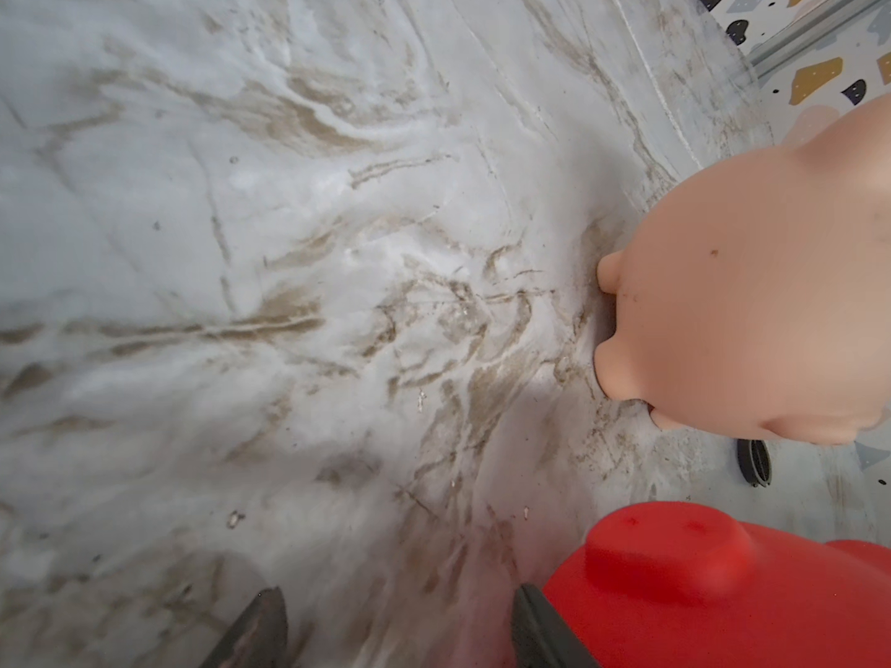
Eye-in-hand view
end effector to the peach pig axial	77 millimetres
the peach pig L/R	right
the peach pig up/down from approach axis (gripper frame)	up by 47 millimetres
